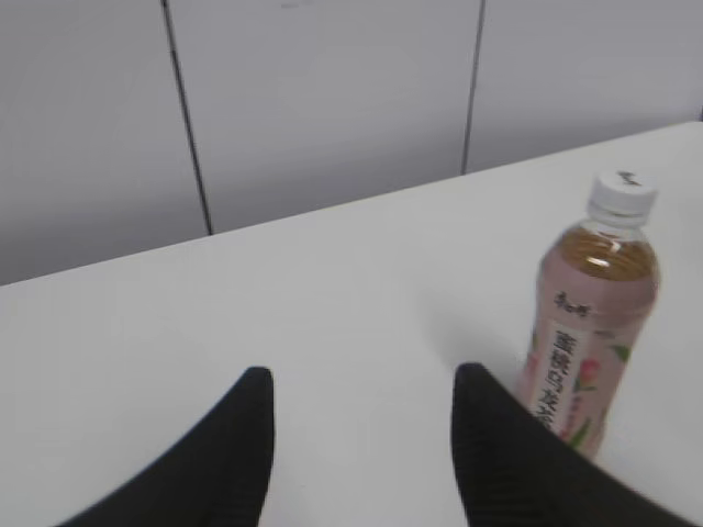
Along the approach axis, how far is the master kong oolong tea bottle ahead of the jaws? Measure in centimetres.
16.3 cm

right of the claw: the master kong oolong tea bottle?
yes

